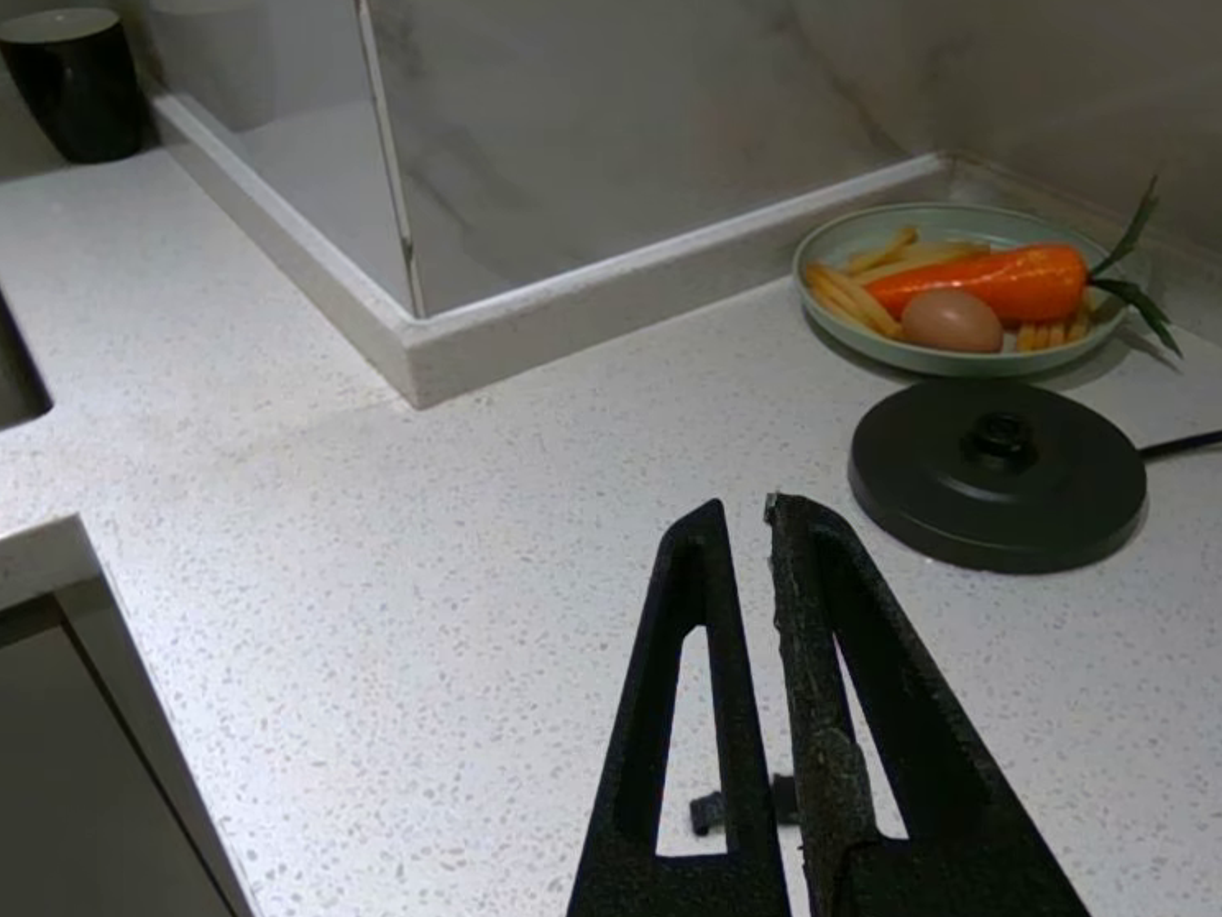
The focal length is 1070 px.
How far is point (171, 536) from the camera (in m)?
0.512
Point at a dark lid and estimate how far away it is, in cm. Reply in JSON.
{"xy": [999, 480], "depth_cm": 51.0}
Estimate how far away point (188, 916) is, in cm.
74.7
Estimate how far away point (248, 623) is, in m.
0.465
